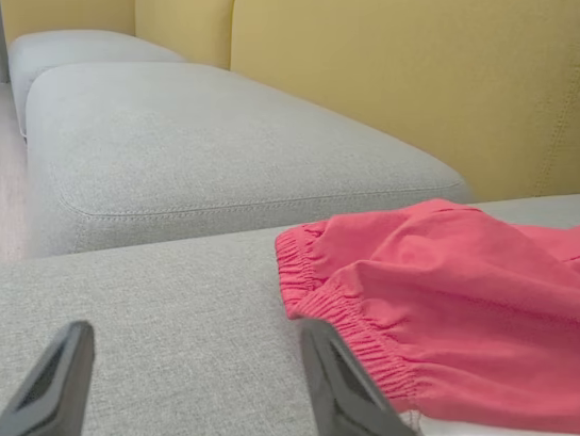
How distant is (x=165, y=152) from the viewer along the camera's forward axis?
2.118ft

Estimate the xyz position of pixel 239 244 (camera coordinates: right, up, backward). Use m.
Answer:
(-0.036, -0.019, -0.381)

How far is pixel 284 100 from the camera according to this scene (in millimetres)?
1037

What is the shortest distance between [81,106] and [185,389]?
77.2 cm

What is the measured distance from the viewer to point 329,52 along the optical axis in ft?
3.782

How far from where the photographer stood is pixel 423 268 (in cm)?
23.7

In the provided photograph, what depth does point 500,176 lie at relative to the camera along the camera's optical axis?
80.2 centimetres

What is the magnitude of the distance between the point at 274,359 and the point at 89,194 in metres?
0.398

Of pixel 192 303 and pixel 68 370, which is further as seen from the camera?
pixel 192 303

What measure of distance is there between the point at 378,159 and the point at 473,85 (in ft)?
0.703

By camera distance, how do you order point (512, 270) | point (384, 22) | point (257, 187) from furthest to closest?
point (384, 22) > point (257, 187) > point (512, 270)

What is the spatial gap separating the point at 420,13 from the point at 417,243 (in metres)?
0.761

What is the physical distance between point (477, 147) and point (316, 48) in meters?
0.499

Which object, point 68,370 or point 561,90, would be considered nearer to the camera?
point 68,370

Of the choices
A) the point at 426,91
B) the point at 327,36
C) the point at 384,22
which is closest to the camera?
the point at 426,91

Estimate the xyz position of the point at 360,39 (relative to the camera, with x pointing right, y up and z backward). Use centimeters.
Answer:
(12.4, 32.7, -106.2)

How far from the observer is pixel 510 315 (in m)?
0.236

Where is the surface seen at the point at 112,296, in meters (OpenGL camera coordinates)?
(-0.103, -0.045, -0.290)

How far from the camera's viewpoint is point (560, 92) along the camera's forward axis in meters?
0.740

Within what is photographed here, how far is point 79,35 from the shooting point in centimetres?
216.3

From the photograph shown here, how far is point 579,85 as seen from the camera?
730mm

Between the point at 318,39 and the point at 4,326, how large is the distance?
105.3cm

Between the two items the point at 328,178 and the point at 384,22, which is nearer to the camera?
the point at 328,178
